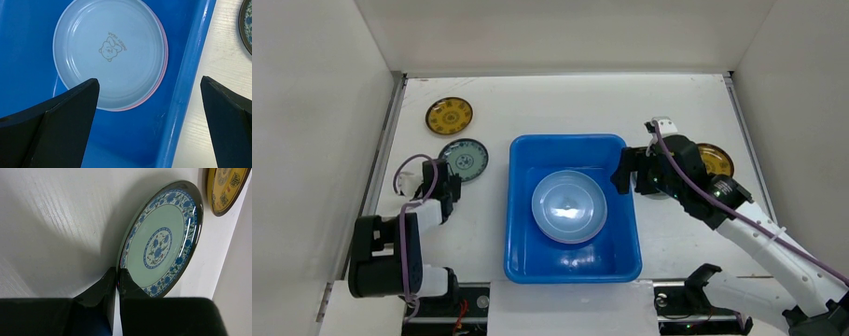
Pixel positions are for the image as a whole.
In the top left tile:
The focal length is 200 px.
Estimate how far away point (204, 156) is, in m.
0.32
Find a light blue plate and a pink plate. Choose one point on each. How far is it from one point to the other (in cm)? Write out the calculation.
Light blue plate: at (110, 47), depth ≈ 34.2 cm
Pink plate: at (166, 50), depth ≈ 30.7 cm
Gap in the image plane ≈ 9.5 cm
Depth gap = 34.2 − 30.7 = 3.5 cm
Distance = √(gap in the image plane² + depth gap²) = √(9.5² + 3.5²) = 10.1 cm
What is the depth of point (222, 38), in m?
0.32
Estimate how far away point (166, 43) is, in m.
0.31
